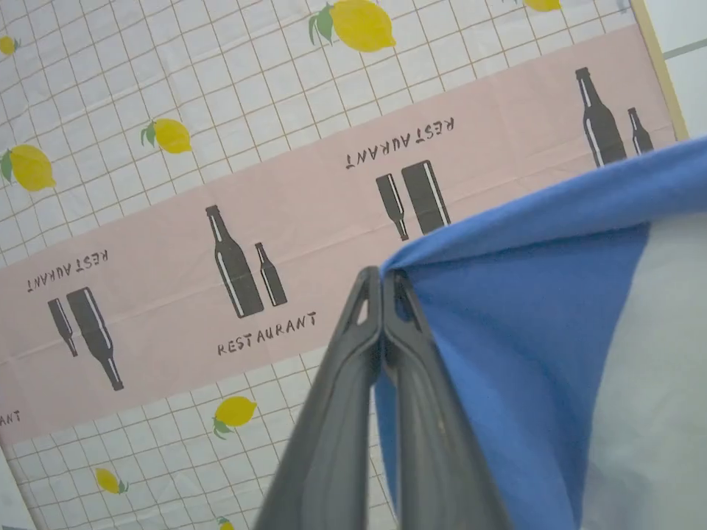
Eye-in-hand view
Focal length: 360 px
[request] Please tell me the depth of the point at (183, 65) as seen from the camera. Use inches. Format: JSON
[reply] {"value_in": 22.1}
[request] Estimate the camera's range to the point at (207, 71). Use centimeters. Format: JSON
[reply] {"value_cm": 55.8}
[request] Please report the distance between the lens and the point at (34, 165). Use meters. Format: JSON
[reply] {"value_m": 0.597}
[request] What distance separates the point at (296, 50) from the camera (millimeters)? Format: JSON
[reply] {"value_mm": 546}
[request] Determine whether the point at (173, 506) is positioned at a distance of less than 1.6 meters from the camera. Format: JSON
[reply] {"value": true}
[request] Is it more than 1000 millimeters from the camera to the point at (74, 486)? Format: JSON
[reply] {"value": false}
